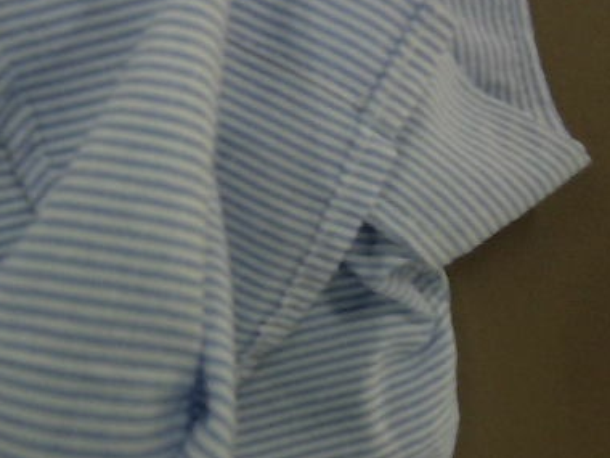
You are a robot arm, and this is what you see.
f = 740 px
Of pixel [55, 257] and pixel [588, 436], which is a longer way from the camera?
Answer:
pixel [588, 436]
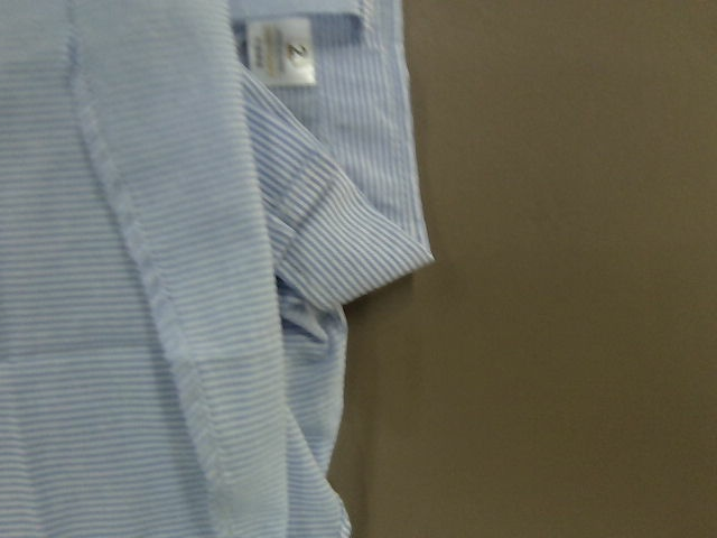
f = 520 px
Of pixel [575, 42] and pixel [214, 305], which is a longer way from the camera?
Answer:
pixel [575, 42]
